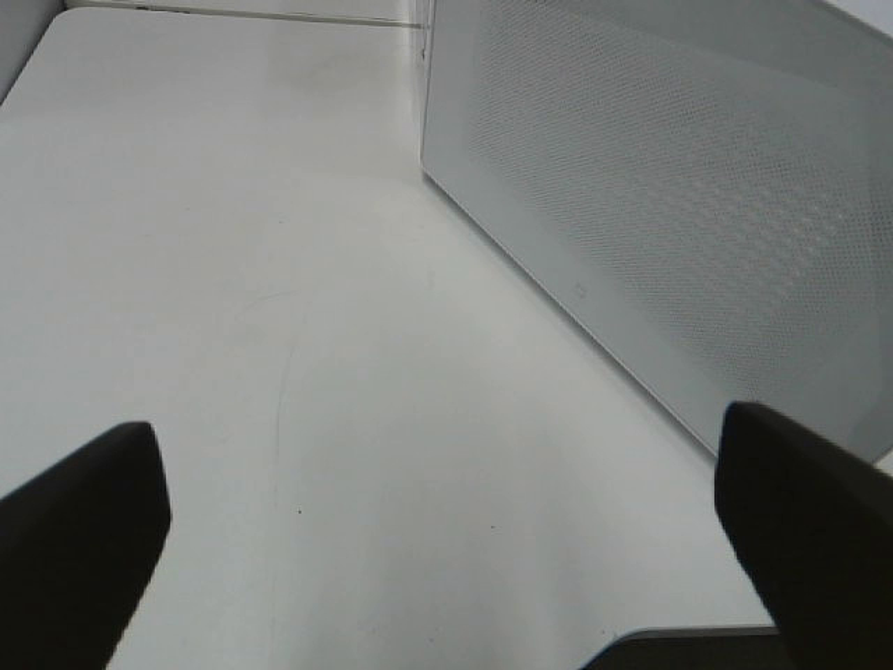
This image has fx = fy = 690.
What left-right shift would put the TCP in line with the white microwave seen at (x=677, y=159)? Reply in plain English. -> Probably 0.115 m to the right.
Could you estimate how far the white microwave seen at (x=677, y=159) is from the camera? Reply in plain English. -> About 0.332 m from the camera.
